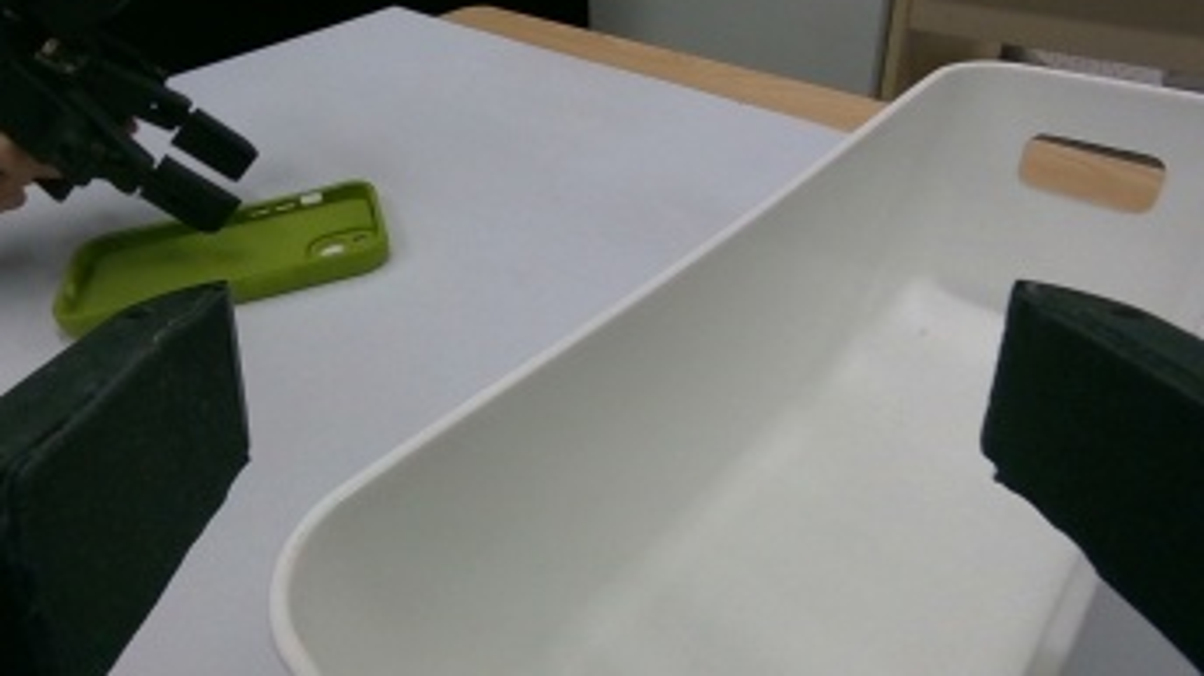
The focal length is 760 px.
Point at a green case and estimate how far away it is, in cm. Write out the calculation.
Position in the image: (302, 239)
Endpoints: (60, 293), (381, 222)
Size in pixels = sqrt((381 - 60)^2 + (293 - 222)^2) = 329 px
Actual size ≈ 15.2 cm
Depth = focal length * actual size / size in pixels = 760 * 15.2 / 329 = 35.1 cm
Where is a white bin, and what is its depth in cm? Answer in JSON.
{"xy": [708, 502], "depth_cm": 22.9}
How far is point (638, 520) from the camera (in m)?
0.208
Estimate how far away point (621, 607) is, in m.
0.206
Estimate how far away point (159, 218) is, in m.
0.424
